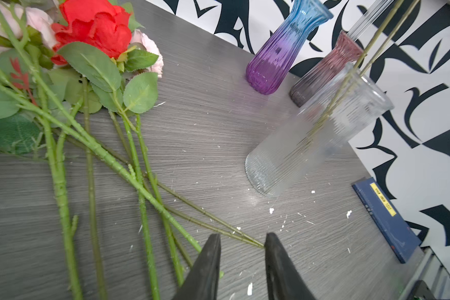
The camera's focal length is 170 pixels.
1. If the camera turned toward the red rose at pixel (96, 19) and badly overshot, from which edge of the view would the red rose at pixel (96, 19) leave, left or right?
right
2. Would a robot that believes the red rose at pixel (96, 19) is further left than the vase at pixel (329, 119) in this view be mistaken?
no
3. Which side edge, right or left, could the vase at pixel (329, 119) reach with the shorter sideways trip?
right
